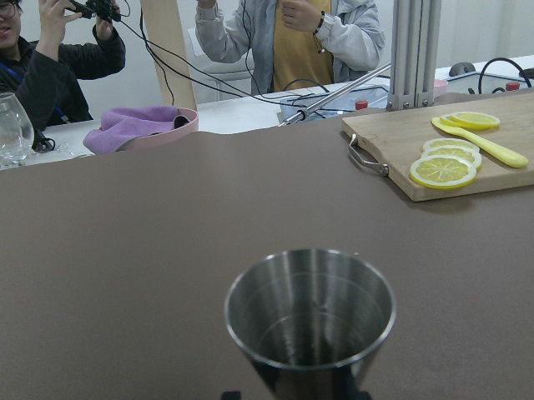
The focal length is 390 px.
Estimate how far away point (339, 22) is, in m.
1.118
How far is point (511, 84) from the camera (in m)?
0.894
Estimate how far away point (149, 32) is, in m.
1.064
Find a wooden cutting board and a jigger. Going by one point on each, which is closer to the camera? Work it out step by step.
Wooden cutting board: at (392, 137), depth ≈ 48.6 cm
Jigger: at (310, 312), depth ≈ 13.7 cm
Depths: 13.7 < 48.6
Closer: jigger
